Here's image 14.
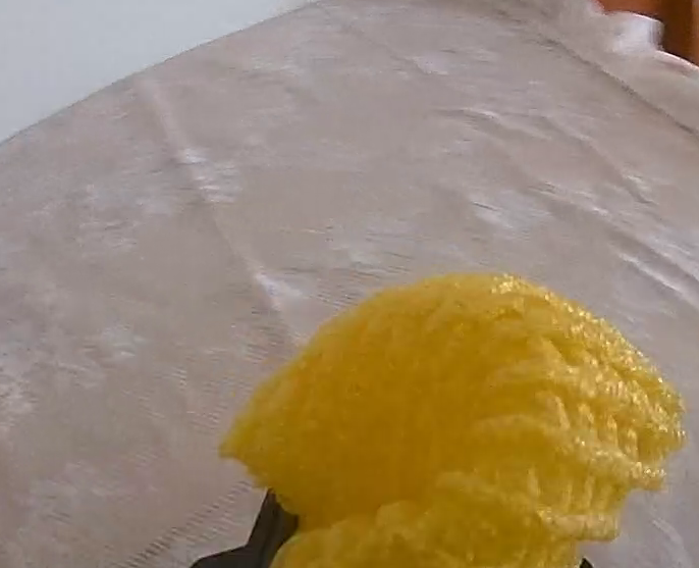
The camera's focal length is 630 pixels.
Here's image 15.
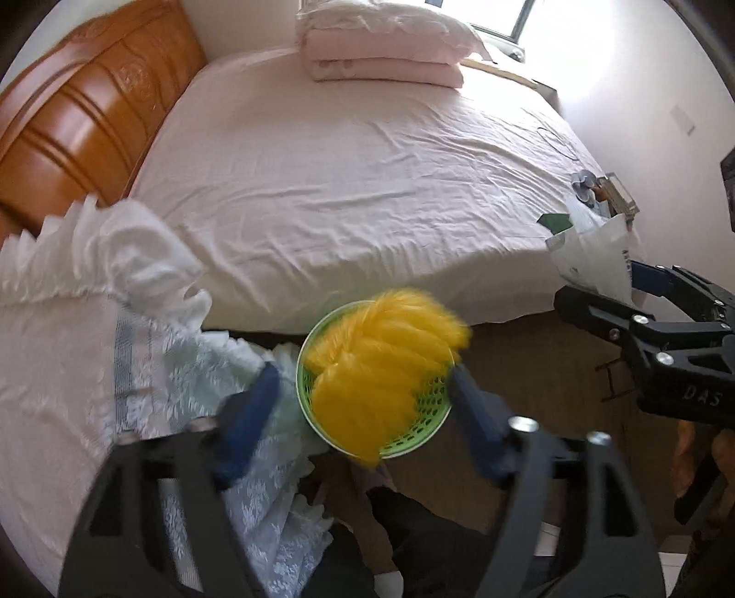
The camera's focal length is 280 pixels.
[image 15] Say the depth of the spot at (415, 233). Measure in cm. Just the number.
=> 58.1
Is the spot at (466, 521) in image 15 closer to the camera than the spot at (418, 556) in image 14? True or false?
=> False.
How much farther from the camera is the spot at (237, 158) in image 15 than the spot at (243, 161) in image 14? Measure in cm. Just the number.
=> 30.8
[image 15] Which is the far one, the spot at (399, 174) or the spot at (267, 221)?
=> spot at (399, 174)
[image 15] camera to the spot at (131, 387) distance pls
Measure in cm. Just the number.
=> 16.2
